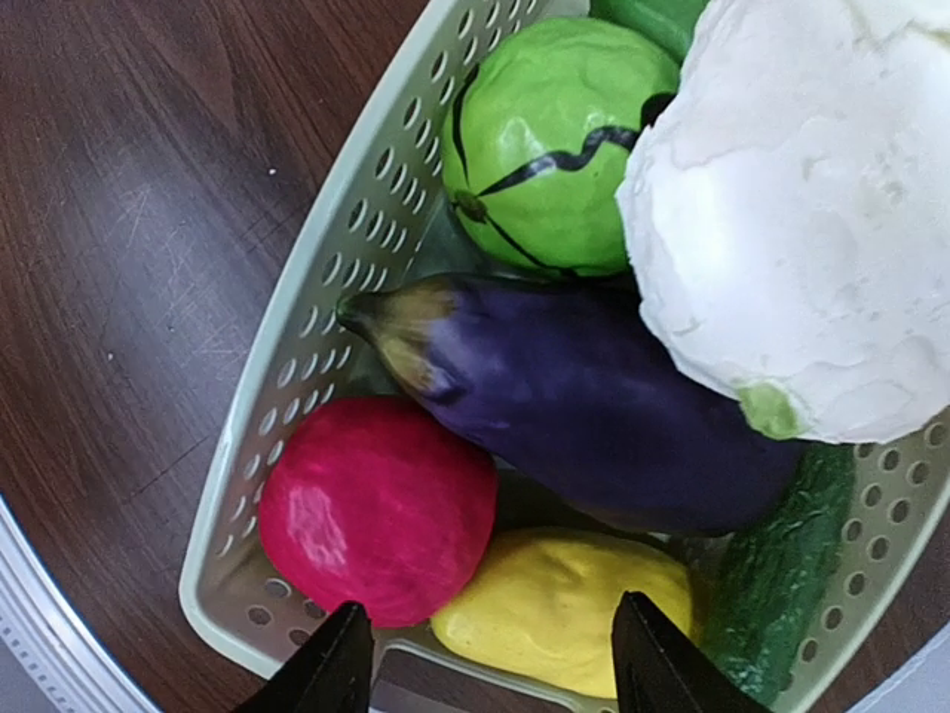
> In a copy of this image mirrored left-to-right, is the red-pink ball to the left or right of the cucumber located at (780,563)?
Right
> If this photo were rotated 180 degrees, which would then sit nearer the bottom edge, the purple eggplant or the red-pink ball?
The purple eggplant
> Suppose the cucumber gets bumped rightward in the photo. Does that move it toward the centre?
No
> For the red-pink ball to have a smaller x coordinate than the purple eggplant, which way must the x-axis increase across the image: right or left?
Right
